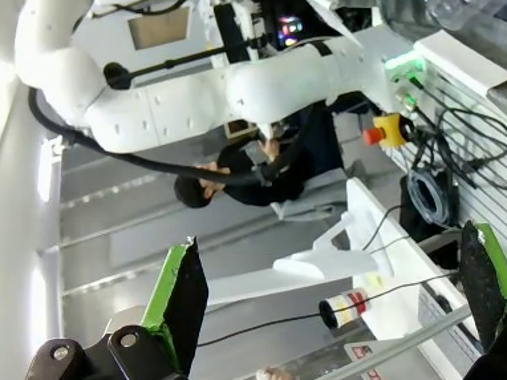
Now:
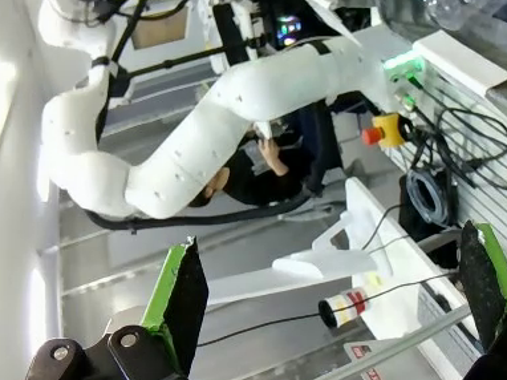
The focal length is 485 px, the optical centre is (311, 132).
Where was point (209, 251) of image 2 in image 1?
[210, 251]
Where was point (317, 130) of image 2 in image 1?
[318, 131]
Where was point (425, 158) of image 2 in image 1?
[426, 159]
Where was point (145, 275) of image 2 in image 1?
[145, 275]
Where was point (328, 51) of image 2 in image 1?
[329, 51]
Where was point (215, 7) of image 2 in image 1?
[216, 7]
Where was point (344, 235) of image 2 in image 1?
[345, 236]
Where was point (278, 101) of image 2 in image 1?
[279, 102]
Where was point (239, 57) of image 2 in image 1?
[240, 57]
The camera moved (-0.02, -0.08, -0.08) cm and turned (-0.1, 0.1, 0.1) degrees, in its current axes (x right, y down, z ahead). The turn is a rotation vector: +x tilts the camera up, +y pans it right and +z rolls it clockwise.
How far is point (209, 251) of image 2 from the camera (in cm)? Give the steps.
Match in image 1: (210, 251)
Lens distortion: small
With the camera's turn undone = (210, 251) rotated by (0.1, -0.1, -0.1) degrees = (209, 250)
Disparity in y = 250 − 251 = -1 px, too small to triangulate
Estimated depth ≈ 345.9 cm
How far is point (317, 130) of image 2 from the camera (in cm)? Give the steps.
Match in image 1: (318, 131)
Lens distortion: small
With the camera's turn undone = (318, 131) rotated by (0.1, -0.1, -0.1) degrees = (317, 130)
Disparity in x = 317 − 317 = 0 px, too small to triangulate
Estimated depth ≈ 240.2 cm
